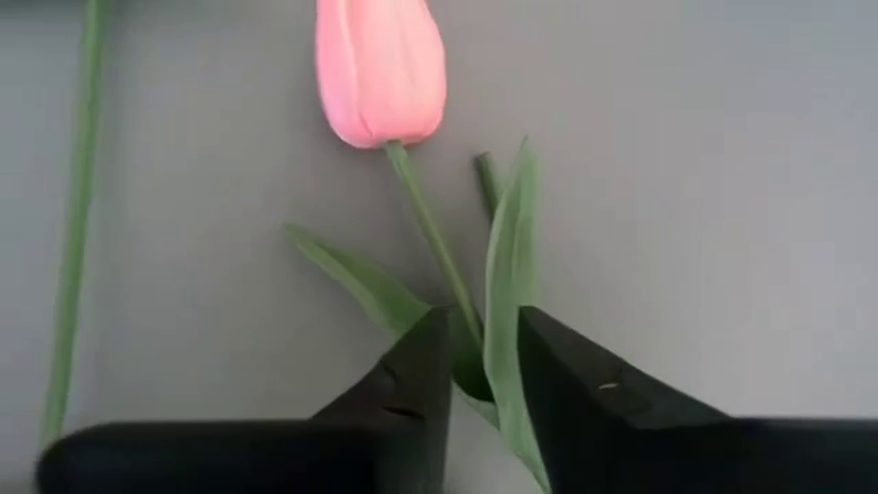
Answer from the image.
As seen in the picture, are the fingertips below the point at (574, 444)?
No.
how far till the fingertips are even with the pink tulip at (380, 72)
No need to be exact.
Depth-wise, along the approach, the pink tulip at (380, 72) lies in front of the fingers by 2 cm.
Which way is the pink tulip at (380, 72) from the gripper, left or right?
Aligning the TCP with the pink tulip at (380, 72) requires a shift to the left.
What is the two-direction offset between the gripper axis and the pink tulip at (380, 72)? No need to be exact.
In the end effector's frame, pointing the fingers straight at the pink tulip at (380, 72) calls for a shift of 3 cm to the left and 6 cm up.
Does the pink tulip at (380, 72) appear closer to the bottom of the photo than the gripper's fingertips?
No.
